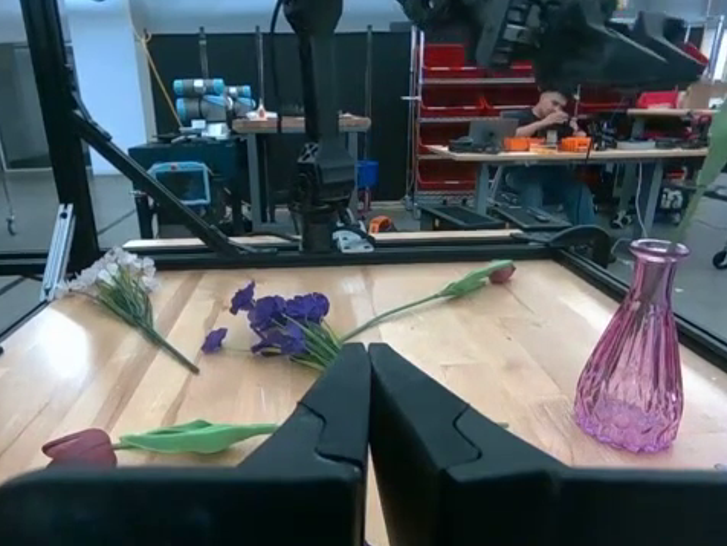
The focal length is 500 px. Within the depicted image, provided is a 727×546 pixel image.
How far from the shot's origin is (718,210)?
4.022 meters

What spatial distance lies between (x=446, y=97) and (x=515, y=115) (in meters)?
1.341

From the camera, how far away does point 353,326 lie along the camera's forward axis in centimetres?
56.1

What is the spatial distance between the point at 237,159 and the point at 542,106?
208.0 cm

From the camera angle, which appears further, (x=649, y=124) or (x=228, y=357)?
(x=649, y=124)

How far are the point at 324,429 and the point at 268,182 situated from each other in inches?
120.10

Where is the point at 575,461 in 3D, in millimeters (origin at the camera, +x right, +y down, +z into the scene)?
(148, 132, 361)

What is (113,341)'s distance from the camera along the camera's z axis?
516 millimetres

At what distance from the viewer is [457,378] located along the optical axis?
0.463 m

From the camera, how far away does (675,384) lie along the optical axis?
363 mm

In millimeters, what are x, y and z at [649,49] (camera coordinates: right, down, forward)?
(198, -155, 363)

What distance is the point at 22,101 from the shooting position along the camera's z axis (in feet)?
15.513

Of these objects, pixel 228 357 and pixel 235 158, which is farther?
pixel 235 158

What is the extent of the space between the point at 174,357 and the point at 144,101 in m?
5.401

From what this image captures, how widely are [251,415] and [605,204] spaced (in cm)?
395.3

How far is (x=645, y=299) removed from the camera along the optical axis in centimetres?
35.3

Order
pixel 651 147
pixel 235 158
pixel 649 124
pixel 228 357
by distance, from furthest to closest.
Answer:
pixel 649 124
pixel 651 147
pixel 235 158
pixel 228 357

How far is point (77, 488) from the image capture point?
3.3cm

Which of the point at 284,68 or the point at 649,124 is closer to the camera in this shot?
the point at 649,124

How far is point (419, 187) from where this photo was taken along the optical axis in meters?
4.736

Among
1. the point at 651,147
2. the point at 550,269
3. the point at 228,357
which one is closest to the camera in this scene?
the point at 228,357

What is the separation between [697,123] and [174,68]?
14.528 feet

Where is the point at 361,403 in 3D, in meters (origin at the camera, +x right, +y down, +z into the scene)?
(-0.001, 0.020, 0.076)
